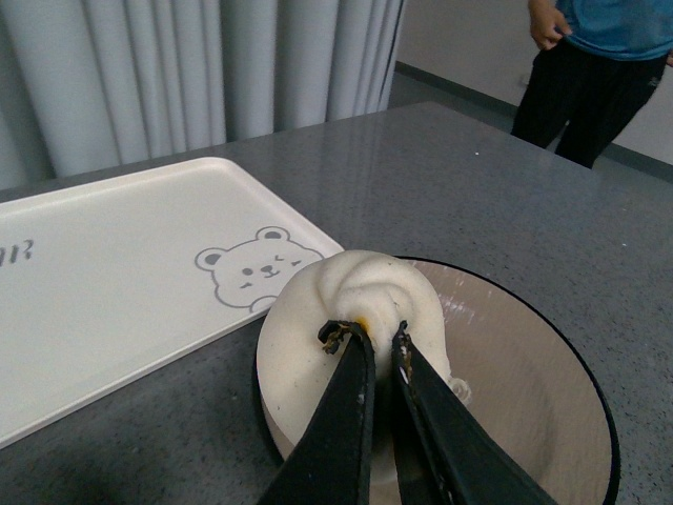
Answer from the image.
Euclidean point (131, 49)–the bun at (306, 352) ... 49 cm
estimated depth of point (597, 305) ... 41 cm
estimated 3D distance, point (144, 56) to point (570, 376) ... 52 cm
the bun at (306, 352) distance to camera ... 11 cm
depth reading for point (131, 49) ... 47 cm
